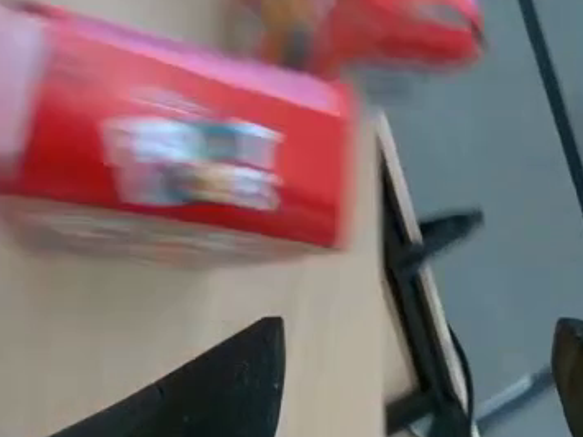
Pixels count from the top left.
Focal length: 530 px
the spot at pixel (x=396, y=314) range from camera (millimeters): 419
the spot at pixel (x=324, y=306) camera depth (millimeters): 245
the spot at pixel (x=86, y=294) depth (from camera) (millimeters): 213
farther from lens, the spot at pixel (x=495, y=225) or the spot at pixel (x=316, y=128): spot at pixel (x=495, y=225)
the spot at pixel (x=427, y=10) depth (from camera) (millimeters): 137
